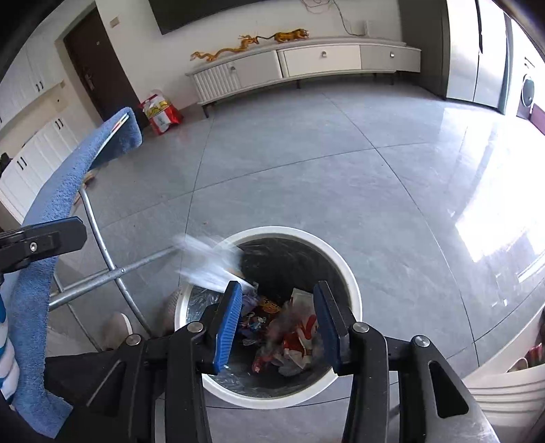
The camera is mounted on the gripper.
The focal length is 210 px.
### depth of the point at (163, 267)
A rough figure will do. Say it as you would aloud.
Six hundred thirty-five millimetres

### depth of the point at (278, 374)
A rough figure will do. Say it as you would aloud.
Two hundred seventy-two millimetres

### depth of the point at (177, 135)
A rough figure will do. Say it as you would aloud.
One thousand three hundred forty-four millimetres

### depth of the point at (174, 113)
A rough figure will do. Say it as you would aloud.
One thousand four hundred forty-two millimetres

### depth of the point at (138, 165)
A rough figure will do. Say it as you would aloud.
One thousand two hundred forty-five millimetres

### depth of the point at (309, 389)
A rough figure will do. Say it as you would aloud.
One hundred sixty-seven millimetres

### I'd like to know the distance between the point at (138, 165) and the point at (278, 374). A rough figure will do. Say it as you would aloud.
One thousand five hundred two millimetres

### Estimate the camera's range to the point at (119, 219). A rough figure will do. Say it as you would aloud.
Nine hundred five millimetres

